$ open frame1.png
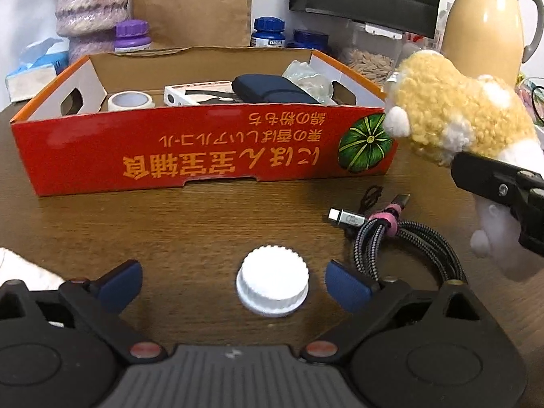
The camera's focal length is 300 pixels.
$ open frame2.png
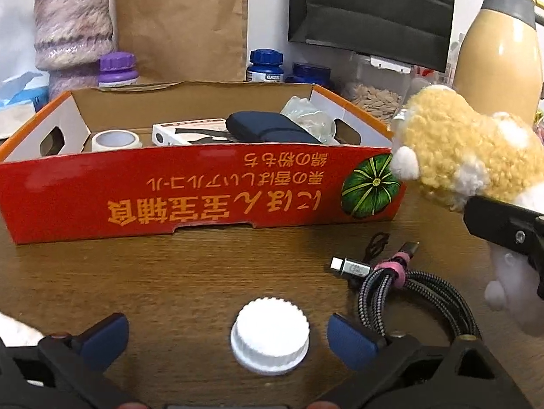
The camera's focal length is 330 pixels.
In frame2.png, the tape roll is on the left.
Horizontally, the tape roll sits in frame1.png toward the left.
